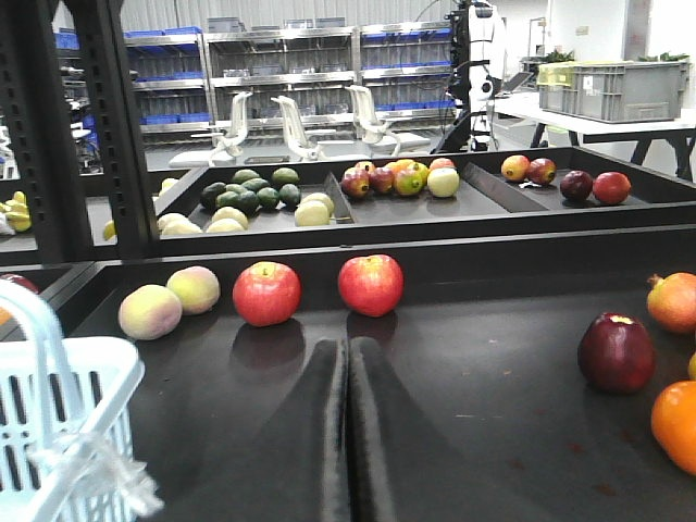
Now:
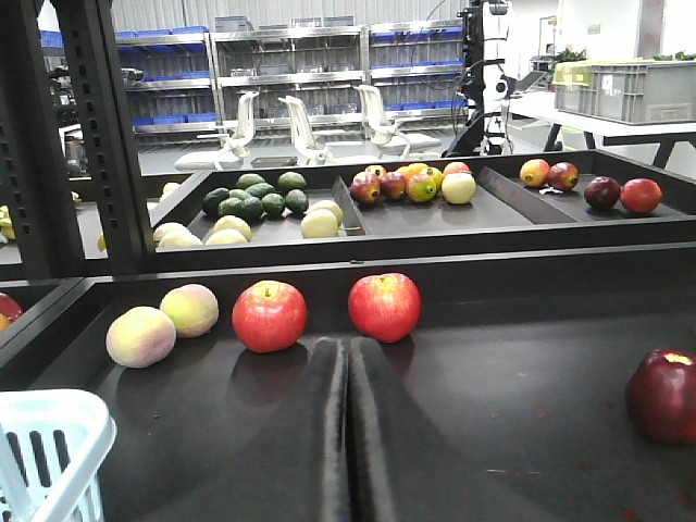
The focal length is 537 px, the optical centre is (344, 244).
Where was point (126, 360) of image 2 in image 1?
[137, 332]
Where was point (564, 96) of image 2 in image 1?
[548, 96]
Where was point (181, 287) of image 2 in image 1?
[185, 269]
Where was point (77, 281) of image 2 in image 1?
[89, 264]
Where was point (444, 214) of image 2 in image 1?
[429, 207]
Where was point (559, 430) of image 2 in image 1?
[521, 384]
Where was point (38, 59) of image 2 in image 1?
[53, 60]
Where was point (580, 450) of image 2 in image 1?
[537, 399]
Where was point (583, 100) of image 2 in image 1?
[566, 100]
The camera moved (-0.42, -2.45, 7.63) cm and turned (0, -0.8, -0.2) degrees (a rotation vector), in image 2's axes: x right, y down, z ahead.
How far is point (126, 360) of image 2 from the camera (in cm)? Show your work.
In image 1: (137, 332)
Lens distortion: small
Without the rotation = (137, 332) rotated by (0, 0.8, 0.2) degrees = (145, 331)
Parallax in y = 331 − 360 = -29 px
Pixels from centre = 331 − 244 = 87 px
Depth = (focal length × move down − pixels from centre × move ahead) ÷ parallax = (537 × (-2.45) − 87 × 7.63) ÷ (-29) = (-1315.65 − 663.81) ÷ (-29) = -1979.46 ÷ (-29) = 68.3 cm
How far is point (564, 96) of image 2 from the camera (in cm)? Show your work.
In image 1: (548, 96)
Lens distortion: small
Without the rotation = (548, 96) rotated by (0, 0.8, 0.2) degrees = (557, 96)
Parallax in x = 557 − 564 = -7 px, too small to triangulate
Estimated depth ≈ 254.0 cm
